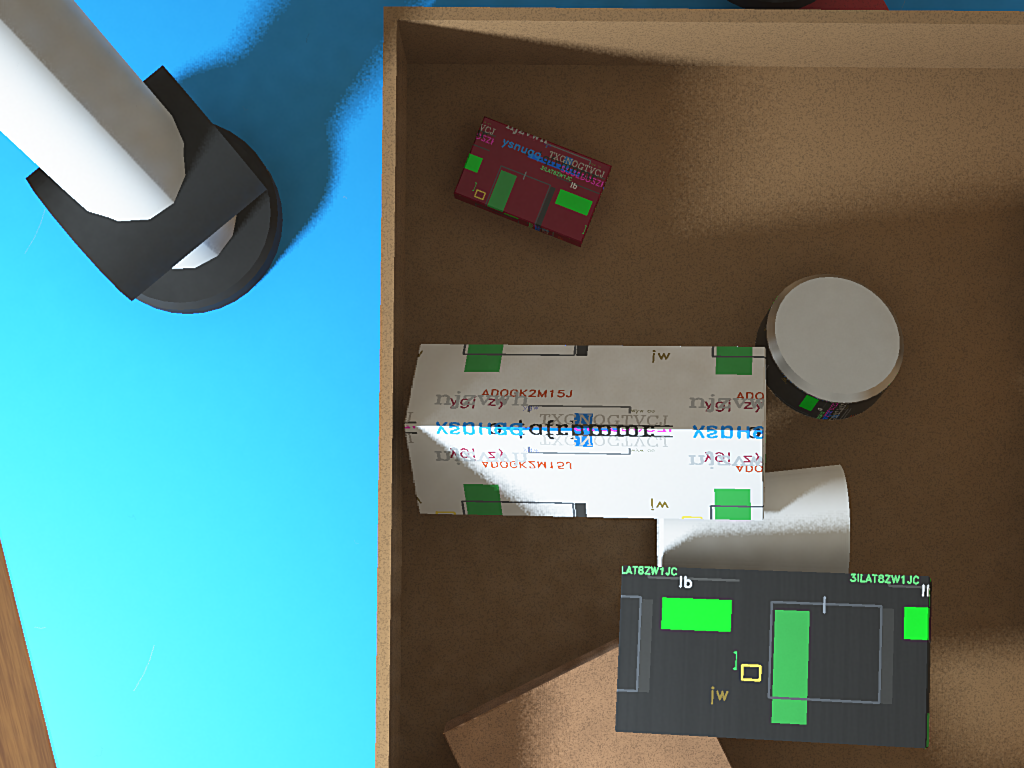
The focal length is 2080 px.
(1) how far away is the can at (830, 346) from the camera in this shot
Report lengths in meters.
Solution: 1.24 meters, roughly.
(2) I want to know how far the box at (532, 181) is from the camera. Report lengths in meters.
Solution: It's about 1.27 meters away.
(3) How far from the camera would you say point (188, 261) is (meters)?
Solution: It's about 1.23 meters away.
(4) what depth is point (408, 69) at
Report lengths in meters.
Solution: Looks like 1.30 meters.
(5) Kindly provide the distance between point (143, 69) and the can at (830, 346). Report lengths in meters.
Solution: Around 0.46 meters, point to point.
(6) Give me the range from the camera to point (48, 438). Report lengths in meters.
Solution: Roughly 1.29 meters.
